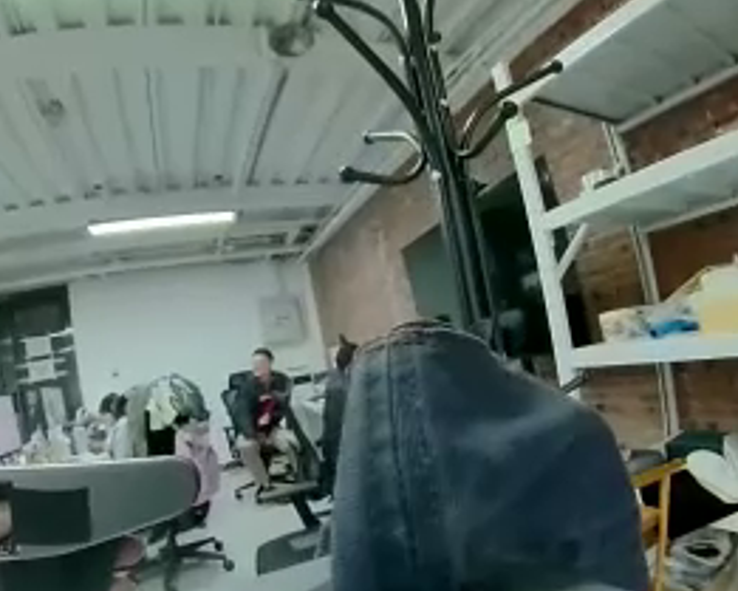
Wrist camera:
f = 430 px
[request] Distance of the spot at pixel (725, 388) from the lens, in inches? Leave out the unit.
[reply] 47
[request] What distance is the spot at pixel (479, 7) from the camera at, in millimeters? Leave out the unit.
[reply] 2095
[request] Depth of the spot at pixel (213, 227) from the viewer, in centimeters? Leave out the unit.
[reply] 441
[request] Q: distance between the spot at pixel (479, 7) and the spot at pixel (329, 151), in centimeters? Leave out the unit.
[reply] 176
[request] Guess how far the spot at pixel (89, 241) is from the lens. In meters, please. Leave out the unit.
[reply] 3.89
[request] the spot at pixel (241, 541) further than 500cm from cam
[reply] no
